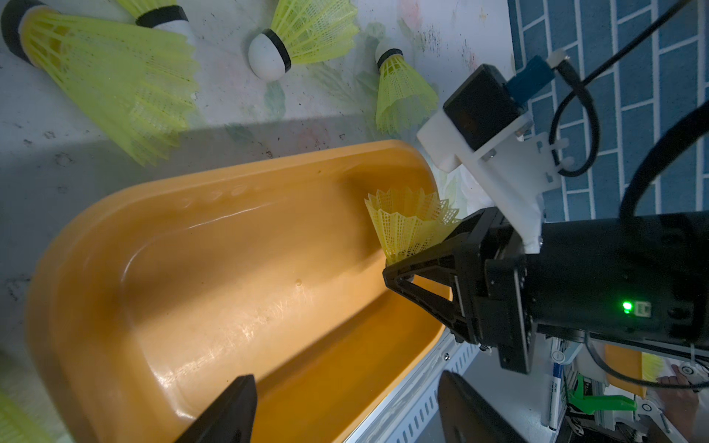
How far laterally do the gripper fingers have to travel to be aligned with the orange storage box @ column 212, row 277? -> left by 9.1 centimeters
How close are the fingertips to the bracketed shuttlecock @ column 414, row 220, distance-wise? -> 13.3 centimeters
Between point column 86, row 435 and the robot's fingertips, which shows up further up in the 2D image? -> the robot's fingertips
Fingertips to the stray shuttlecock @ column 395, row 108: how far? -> 22.0 centimeters
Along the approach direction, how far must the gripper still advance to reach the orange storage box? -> 7.6 centimeters
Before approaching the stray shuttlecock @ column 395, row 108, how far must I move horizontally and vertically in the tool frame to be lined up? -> right by 4.6 centimeters, up by 8.2 centimeters
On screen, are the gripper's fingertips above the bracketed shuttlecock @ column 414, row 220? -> no
